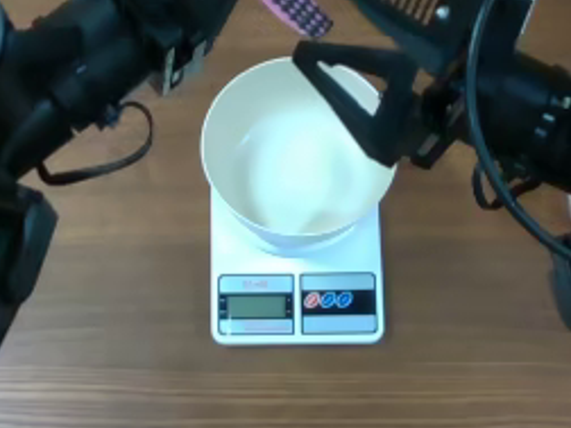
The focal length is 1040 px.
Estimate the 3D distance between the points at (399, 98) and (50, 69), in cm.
21.1
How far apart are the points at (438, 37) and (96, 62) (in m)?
0.170
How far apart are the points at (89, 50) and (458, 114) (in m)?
0.196
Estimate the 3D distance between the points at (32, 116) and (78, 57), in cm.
3.7
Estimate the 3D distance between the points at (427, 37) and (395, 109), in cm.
10.3
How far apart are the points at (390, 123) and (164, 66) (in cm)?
14.7
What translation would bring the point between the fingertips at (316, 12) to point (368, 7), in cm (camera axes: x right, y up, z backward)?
2.3, -1.1, 4.9
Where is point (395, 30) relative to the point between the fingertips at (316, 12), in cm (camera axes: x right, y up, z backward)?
3.6, -2.4, 5.4
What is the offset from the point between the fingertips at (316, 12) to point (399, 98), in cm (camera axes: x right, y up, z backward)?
5.2, -3.9, -4.4
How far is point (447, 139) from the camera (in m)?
0.566
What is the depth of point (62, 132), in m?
0.530
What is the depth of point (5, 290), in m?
0.506
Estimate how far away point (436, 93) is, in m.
0.558
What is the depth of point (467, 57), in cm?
56.5
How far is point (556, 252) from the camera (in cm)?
57.8
